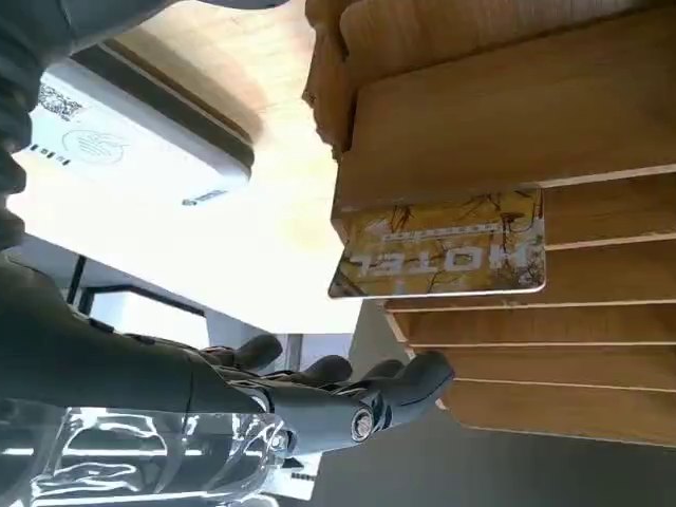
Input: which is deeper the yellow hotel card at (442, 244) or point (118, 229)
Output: Point (118, 229), it's more distant.
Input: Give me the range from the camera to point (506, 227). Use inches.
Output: Roughly 4.6 inches.
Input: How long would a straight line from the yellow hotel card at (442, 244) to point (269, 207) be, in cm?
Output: About 21.9 centimetres, straight-line.
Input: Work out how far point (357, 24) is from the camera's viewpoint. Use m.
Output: Looks like 0.148 metres.
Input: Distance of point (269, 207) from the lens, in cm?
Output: Close to 32.5 centimetres.
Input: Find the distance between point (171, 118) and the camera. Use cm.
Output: Roughly 21.2 centimetres from the viewpoint.
